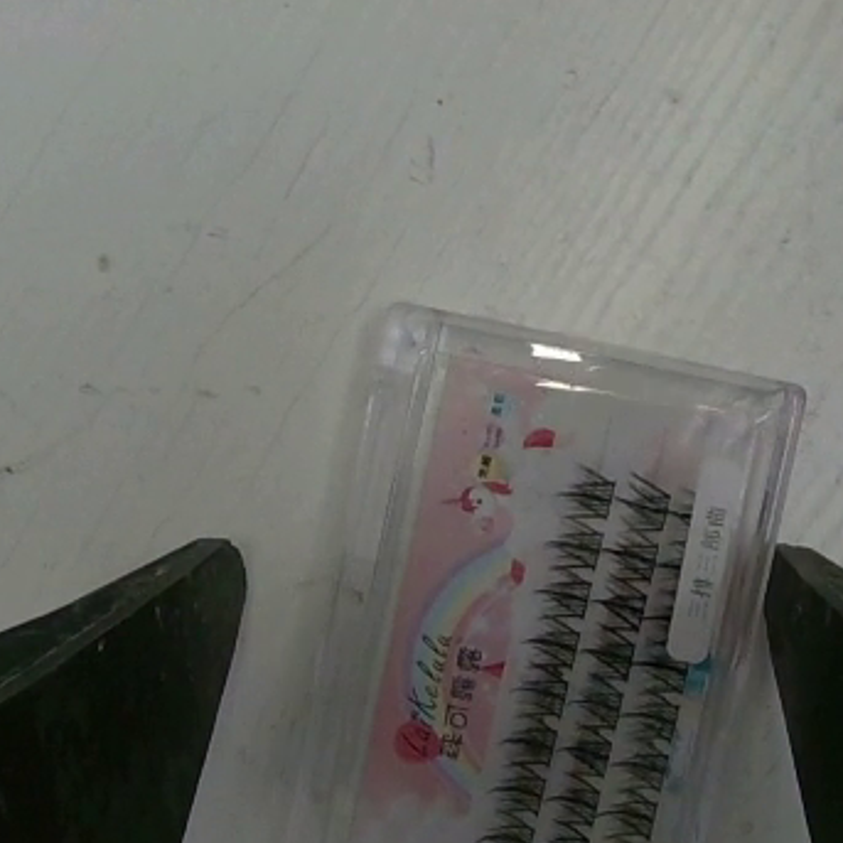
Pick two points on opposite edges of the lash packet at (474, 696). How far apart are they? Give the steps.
True size ≈ 6.8 cm
Edge pixels: (318, 666), (729, 746)
Size in pixels = √((729 - 318)² + (746 - 666)²) = 419 px
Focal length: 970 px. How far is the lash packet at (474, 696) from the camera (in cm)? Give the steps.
Depth = focal length · true size / size in pixels = 970 · 6.8 / 419 = 15.7 cm
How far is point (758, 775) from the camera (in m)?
0.156
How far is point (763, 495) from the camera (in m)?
0.154
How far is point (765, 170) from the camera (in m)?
0.153
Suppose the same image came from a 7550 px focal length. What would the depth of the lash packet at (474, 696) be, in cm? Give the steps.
Depth = focal length · true size / size in pixels = 7550 · 6.8 / 419 = 122.5 cm
